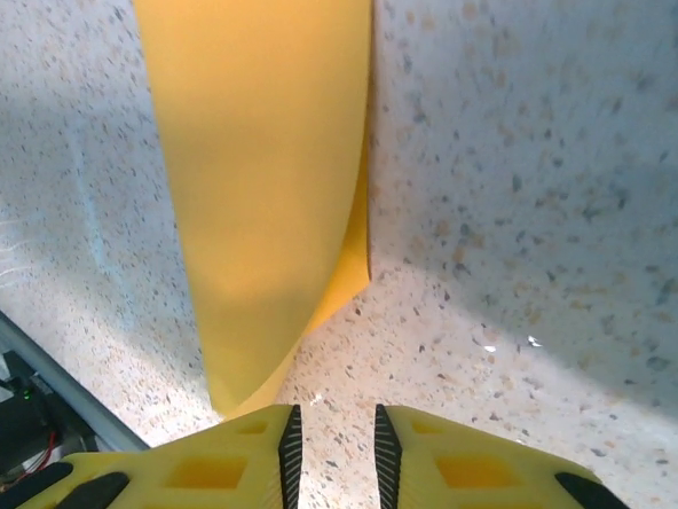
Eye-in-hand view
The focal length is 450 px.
<question>Along the viewing direction, how far away is the point at (673, 271)?</question>
<answer>81 mm</answer>
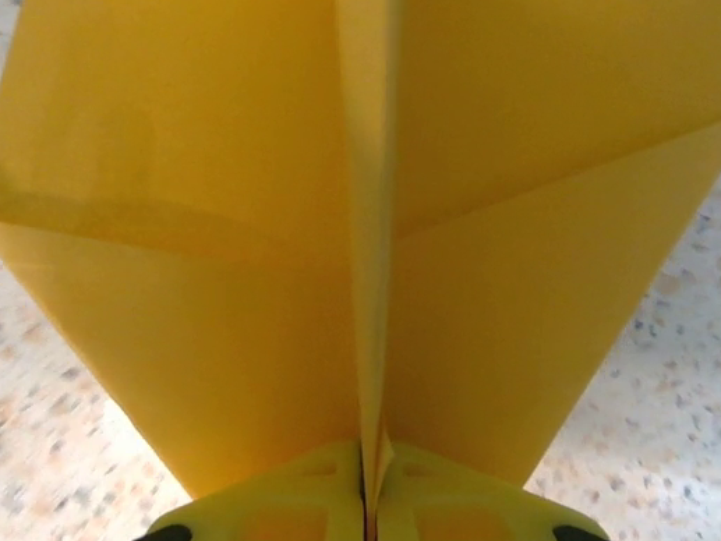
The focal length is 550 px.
<question>Along the viewing direction, how far away is the point at (98, 421)?</question>
<answer>110 mm</answer>
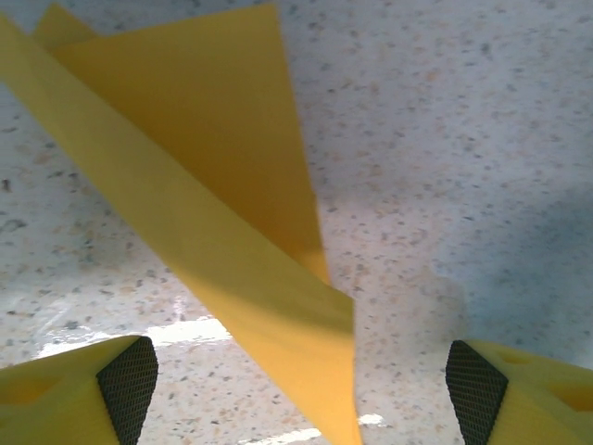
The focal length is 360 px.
<question>Along the viewing direction, how far away is the point at (184, 365)?</question>
<answer>135 mm</answer>
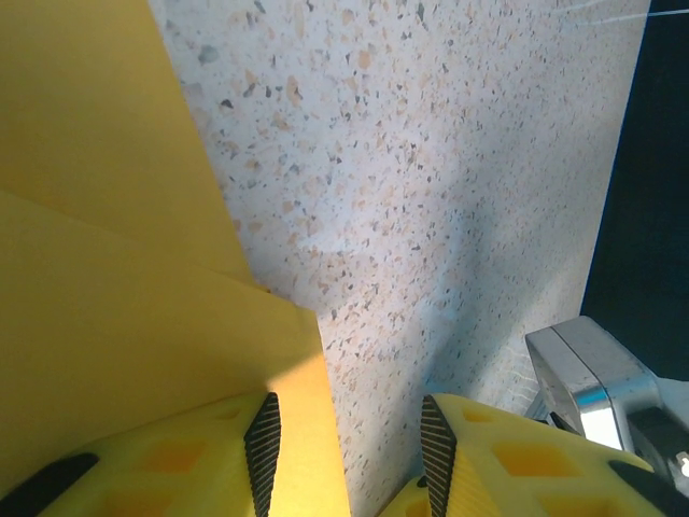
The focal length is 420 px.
<question>Along the viewing direction, how far away is the point at (237, 379)?</question>
<answer>86 mm</answer>
